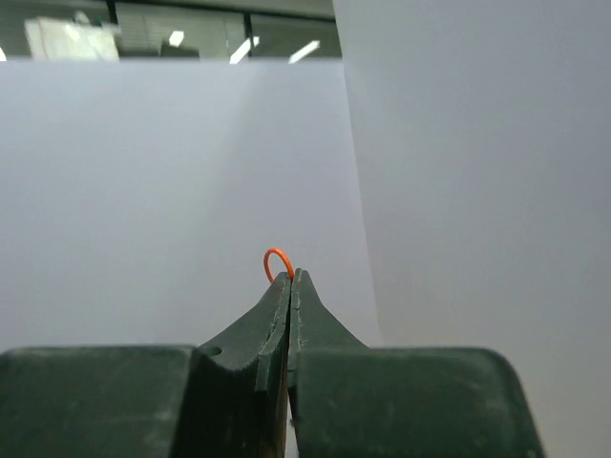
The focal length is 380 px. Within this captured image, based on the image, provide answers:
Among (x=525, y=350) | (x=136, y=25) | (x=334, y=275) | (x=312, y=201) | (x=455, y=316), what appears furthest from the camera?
(x=136, y=25)

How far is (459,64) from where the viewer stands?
0.588 metres

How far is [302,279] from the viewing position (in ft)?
0.436

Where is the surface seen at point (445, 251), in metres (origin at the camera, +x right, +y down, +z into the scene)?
(0.263, 0.038, 0.720)

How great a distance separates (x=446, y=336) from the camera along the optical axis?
777 millimetres

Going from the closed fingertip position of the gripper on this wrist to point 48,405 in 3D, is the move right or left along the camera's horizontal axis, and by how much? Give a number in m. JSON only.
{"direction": "left", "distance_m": 0.016}

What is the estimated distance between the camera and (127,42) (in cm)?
203.9

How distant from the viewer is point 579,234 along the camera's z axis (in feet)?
1.659

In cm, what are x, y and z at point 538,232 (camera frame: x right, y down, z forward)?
(34.2, 0.1, 55.3)

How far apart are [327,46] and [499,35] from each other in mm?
2364

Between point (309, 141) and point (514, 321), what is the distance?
519 millimetres

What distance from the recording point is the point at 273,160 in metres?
0.783

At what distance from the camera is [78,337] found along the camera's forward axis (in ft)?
2.150

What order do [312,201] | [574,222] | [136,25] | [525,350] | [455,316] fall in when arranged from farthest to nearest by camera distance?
[136,25] → [312,201] → [455,316] → [525,350] → [574,222]

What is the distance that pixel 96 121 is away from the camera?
0.637 metres

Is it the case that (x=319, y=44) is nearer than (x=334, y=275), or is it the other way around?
(x=334, y=275)

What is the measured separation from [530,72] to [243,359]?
603mm

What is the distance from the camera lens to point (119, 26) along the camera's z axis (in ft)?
6.595

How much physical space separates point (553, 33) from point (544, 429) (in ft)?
2.021

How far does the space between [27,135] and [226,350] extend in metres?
0.702

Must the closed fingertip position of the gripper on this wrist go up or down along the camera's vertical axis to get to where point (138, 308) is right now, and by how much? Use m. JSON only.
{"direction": "down", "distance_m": 0.124}

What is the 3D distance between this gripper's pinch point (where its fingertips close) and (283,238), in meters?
0.667

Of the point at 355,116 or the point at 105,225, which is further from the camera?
the point at 355,116

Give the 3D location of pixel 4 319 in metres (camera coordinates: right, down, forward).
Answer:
(-0.494, 0.142, 0.607)

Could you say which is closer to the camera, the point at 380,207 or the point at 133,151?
the point at 133,151

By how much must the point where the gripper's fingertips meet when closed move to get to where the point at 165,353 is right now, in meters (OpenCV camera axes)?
(-0.008, -0.008, -0.115)

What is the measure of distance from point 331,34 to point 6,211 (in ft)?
8.369
